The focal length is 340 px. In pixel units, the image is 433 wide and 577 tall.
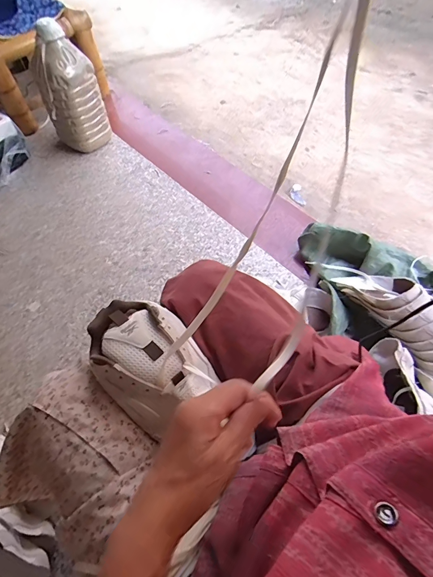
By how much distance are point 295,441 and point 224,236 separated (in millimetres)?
834

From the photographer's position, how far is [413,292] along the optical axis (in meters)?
0.770

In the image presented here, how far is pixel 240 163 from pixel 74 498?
1.249m

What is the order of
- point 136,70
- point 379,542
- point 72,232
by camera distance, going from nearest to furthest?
point 379,542 → point 72,232 → point 136,70

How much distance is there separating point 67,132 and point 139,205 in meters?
0.428

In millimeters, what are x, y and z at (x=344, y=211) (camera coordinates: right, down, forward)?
(453, -274, 1193)

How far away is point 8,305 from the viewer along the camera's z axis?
3.151 ft

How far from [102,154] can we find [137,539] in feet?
4.570

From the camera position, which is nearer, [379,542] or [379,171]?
[379,542]

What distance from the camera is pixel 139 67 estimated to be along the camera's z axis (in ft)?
5.935

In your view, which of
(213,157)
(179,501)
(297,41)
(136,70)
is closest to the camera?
(179,501)

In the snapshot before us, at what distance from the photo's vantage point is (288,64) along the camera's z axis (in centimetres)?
202.1

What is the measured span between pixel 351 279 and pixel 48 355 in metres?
0.858

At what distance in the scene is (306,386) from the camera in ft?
1.287

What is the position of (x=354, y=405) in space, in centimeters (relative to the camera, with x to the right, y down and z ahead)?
(15.4, 13.1, 37.7)

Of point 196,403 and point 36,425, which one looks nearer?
point 196,403

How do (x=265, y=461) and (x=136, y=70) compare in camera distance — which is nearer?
(x=265, y=461)

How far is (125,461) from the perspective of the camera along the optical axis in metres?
0.359

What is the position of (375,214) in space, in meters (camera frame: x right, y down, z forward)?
(0.572, -0.266, 1.207)

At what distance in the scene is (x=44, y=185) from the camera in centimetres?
125.0

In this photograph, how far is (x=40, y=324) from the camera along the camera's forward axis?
933 millimetres

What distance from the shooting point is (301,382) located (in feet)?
1.286

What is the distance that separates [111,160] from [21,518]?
1.166 m
